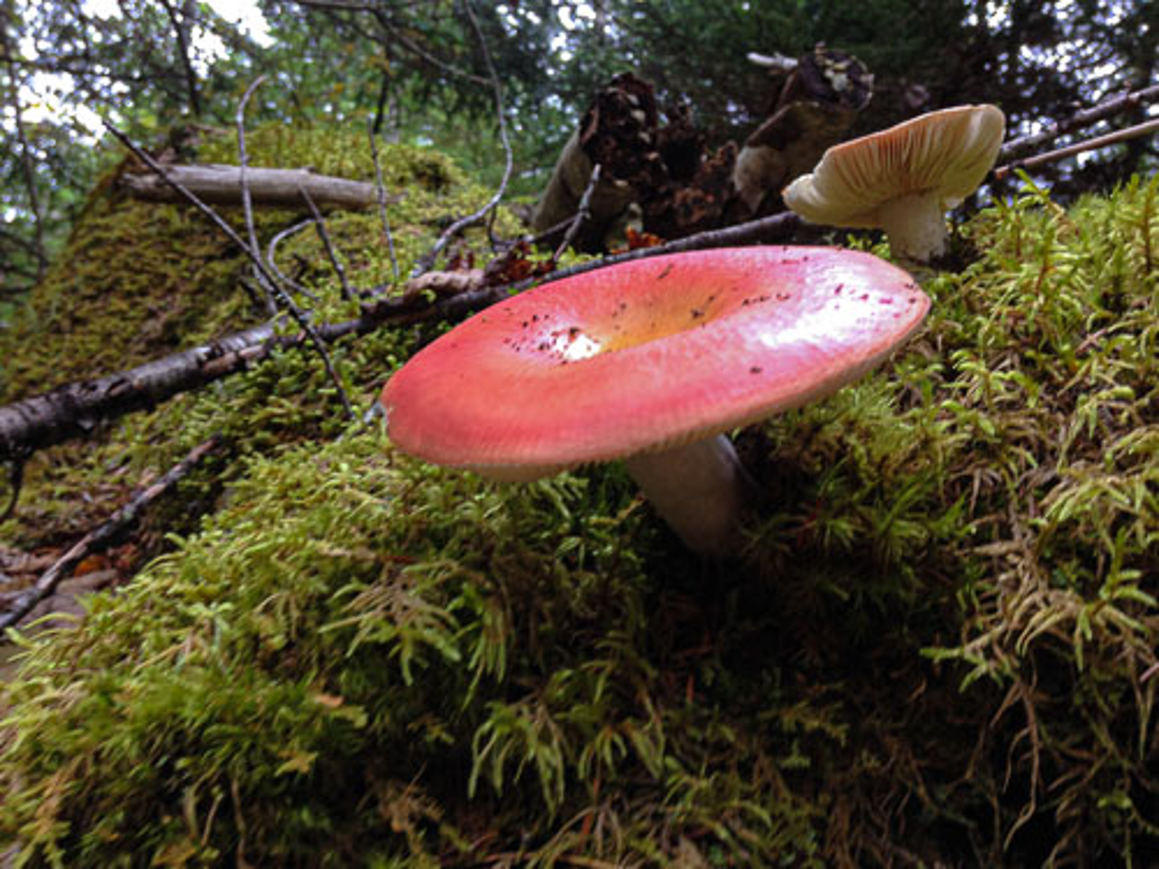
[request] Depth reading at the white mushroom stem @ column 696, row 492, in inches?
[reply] That's 6.1 inches.
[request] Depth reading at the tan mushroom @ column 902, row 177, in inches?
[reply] That's 8.1 inches.
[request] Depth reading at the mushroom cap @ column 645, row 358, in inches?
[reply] That's 4.8 inches.
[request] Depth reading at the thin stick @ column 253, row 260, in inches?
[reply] That's 9.3 inches.
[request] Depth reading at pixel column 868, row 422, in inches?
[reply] That's 6.5 inches.
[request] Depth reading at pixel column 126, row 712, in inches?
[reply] That's 5.3 inches.
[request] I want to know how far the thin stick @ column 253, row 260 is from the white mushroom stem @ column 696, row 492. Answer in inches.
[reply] Somewhere around 6.7 inches.
